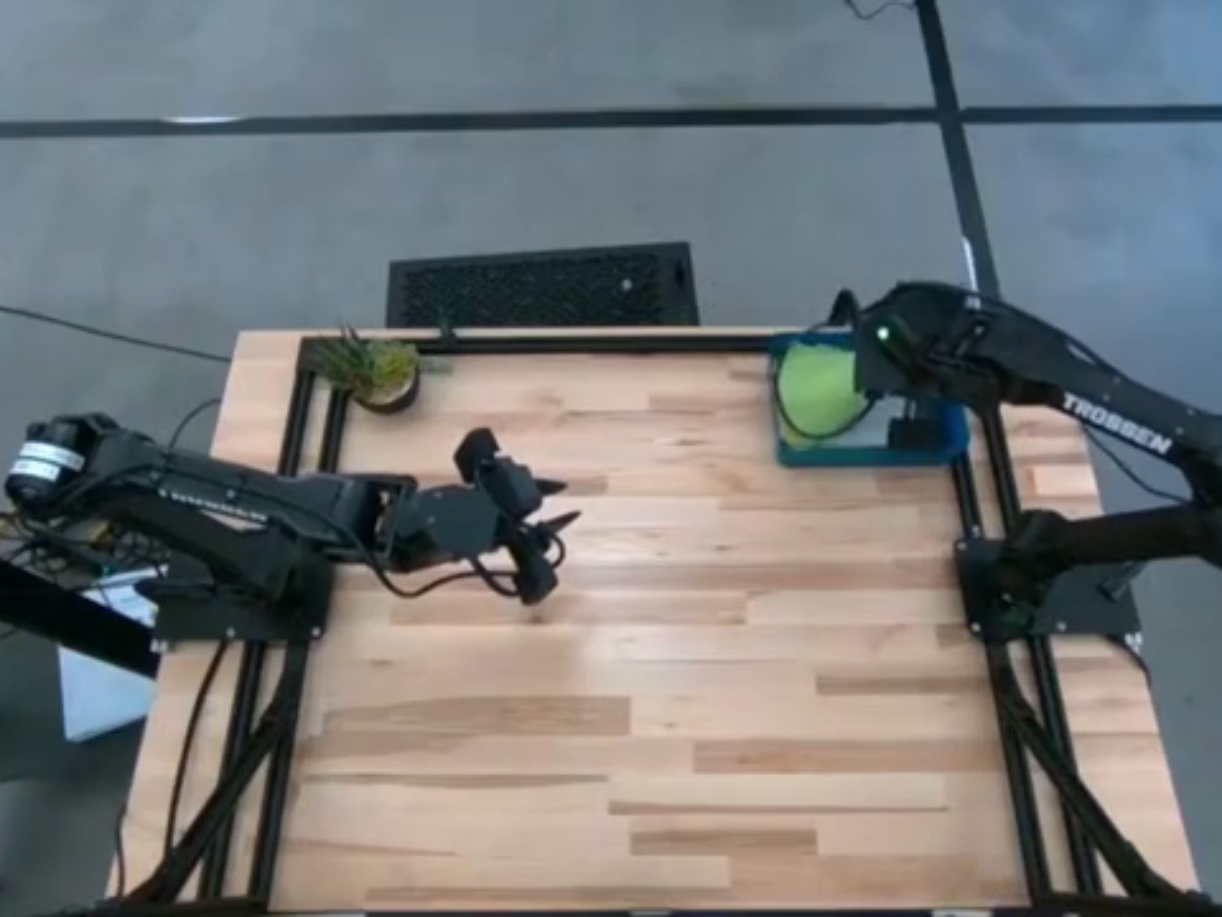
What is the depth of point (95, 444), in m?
0.715
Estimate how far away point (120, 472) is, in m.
0.657
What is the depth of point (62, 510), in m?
0.682
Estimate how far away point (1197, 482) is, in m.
0.668
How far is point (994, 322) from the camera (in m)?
0.726
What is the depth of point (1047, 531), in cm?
89.1
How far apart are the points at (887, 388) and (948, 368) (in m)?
0.130
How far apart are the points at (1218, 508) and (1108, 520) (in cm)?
16.5
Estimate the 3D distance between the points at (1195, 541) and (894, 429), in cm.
30.2
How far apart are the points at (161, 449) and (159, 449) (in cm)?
0.2
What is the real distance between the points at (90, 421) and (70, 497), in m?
0.068
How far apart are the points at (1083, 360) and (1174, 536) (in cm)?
19.2
